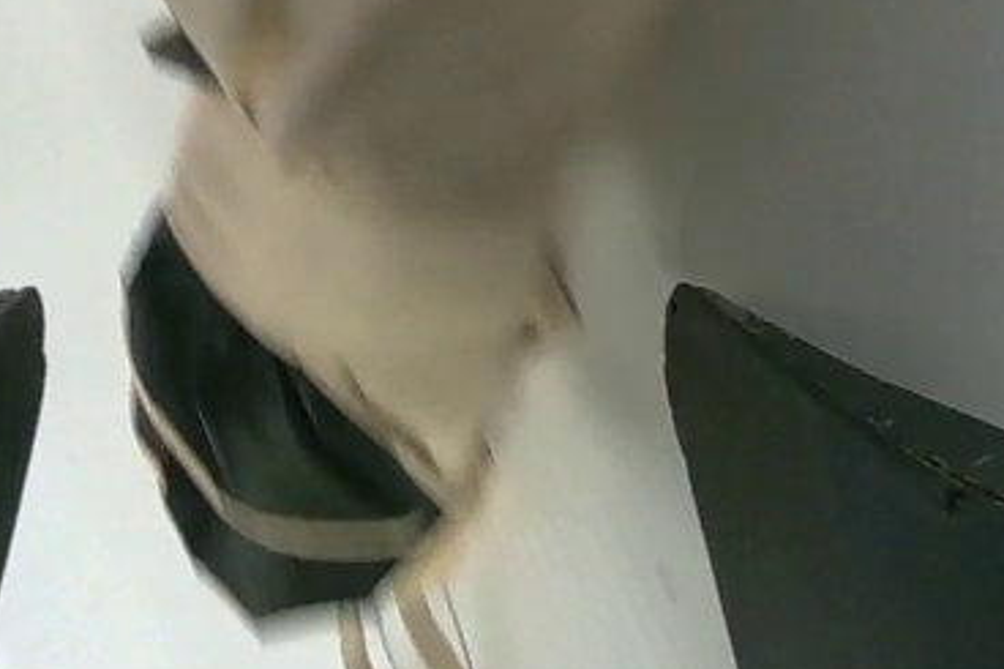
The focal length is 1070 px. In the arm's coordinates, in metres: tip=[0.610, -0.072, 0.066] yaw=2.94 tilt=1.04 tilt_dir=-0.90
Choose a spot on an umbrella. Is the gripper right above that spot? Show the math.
Umbrella: pixel (353, 350)
Where the gripper would land: (353, 311)
Error right in the image ≈ 0.003 m
Error up in the image ≈ -0.004 m
Image right, in the arm's axes = (cos(yaw), sin(yaw)) = (cos(2.94), sin(2.94)) = (-0.980, 0.200)
Image up, in the arm's axes = (-sin(yaw), cos(yaw)) = (-0.200, -0.980)
Move = error right × image right + error up × image up = 0.003 × (-0.980, 0.200) + (-0.004) × (-0.200, -0.980) = (-0.002, 0.005) m
Goal = tip + move = (0.610, -0.072) + (-0.002, 0.005) = (0.608, -0.067) m
Distance to move = √((-0.002)² + 0.005²) = 0.005 m
Lined up (within 0.02 m)? 0.005 < 0.02, so yes
